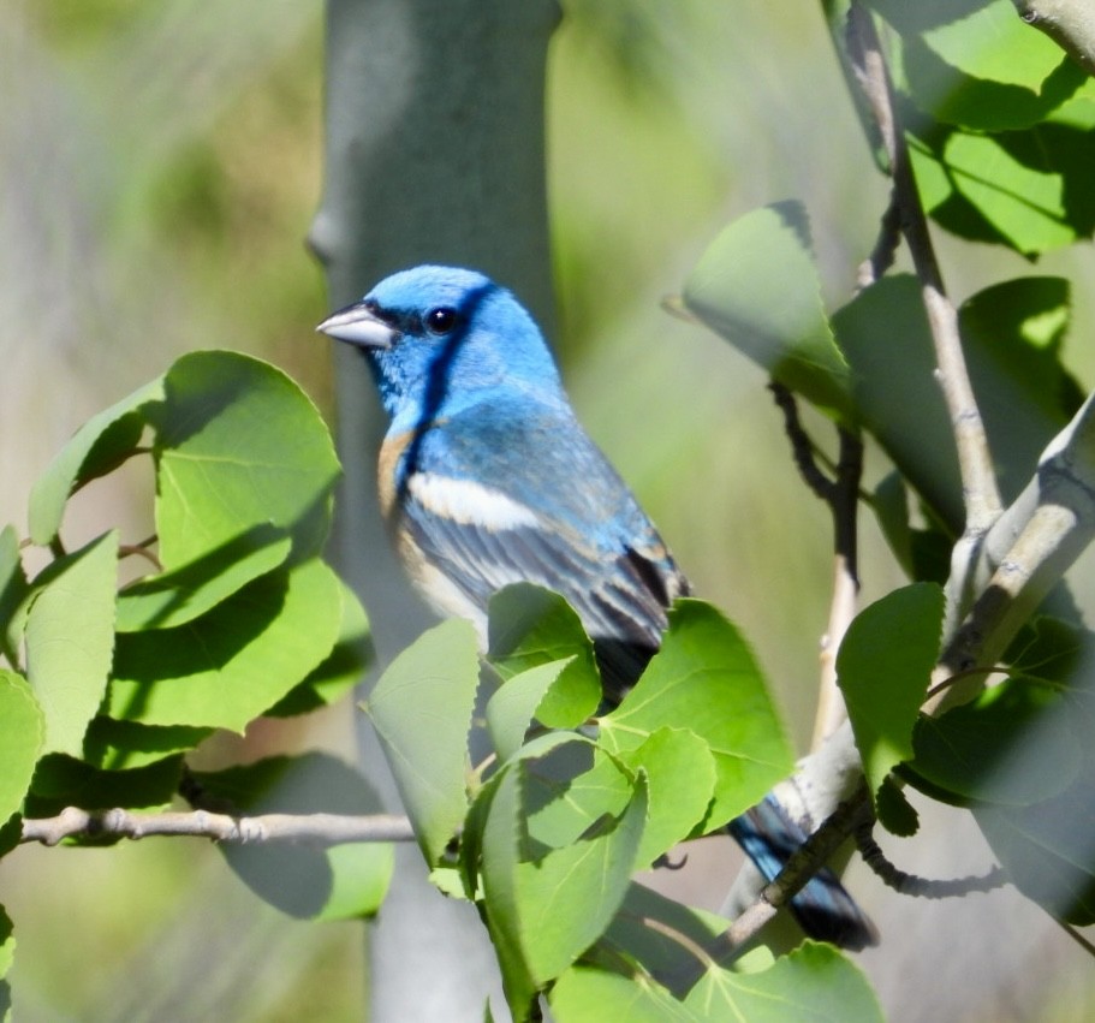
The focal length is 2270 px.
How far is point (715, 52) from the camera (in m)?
0.405
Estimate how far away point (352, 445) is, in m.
0.322
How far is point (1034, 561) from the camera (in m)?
0.262
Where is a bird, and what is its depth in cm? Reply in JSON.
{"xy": [528, 505], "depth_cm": 36.8}
